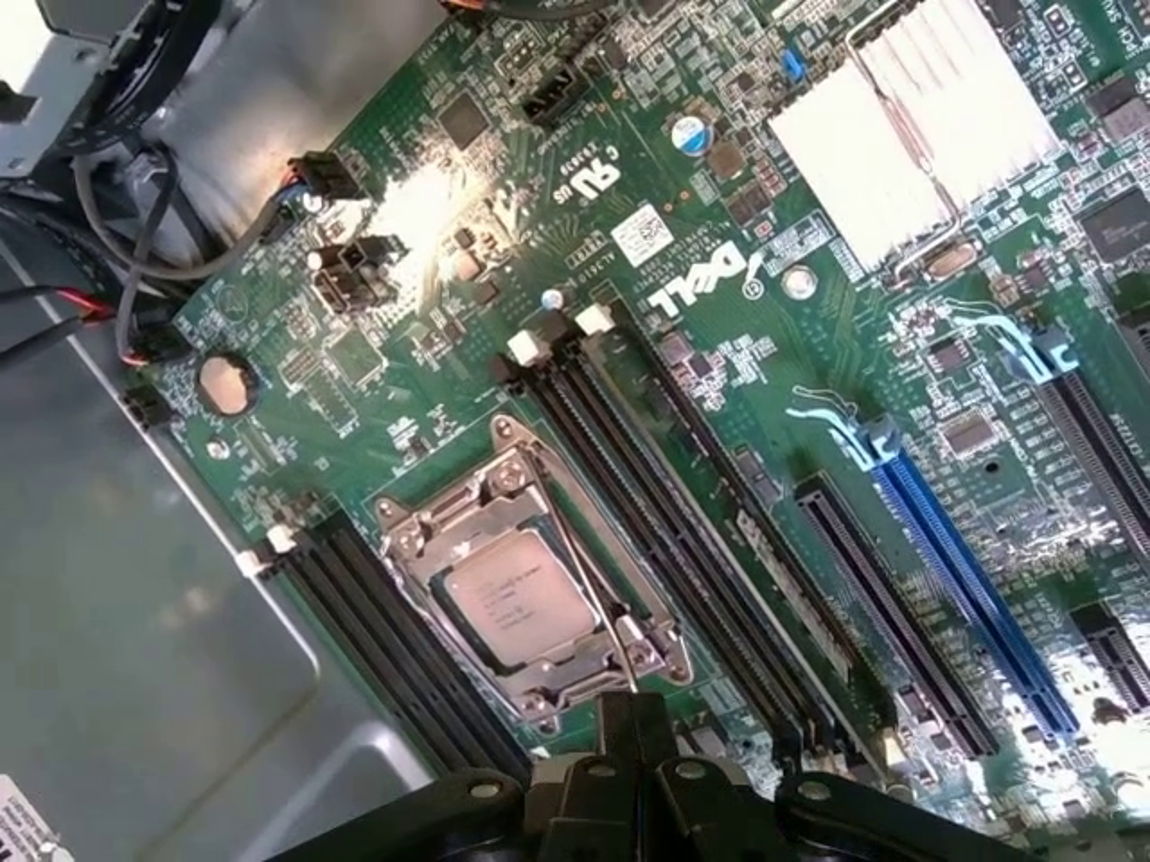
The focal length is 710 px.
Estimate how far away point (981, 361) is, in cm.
17.1
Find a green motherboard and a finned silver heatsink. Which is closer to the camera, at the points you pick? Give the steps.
Green motherboard: pixel (593, 198), depth ~ 18.8 cm
Finned silver heatsink: pixel (960, 126), depth ~ 14.8 cm
Comparison: 14.8 < 18.8
Closer: finned silver heatsink
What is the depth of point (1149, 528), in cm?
16.4
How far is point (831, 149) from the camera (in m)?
0.156
